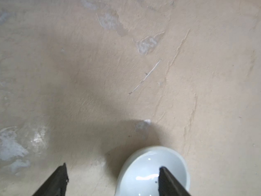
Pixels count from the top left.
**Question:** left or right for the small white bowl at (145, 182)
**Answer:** Hmm, right.

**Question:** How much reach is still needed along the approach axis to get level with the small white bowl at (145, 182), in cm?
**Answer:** I'd say 1.6 centimetres.

